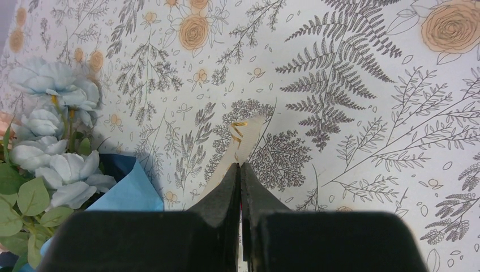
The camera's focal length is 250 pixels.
Q1. For my lab report, what is the width of the blue bloom at column 32, row 153?
A1. 2.9 cm

